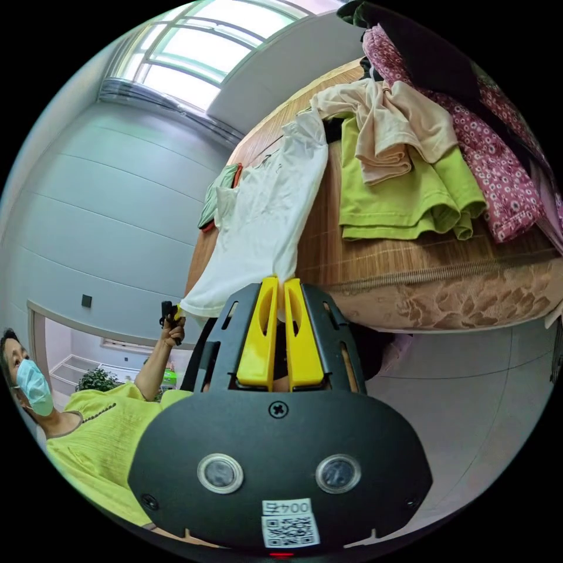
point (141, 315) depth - 112.2 cm.
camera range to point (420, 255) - 16.1 cm.
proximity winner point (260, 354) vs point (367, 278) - Point (260, 354).
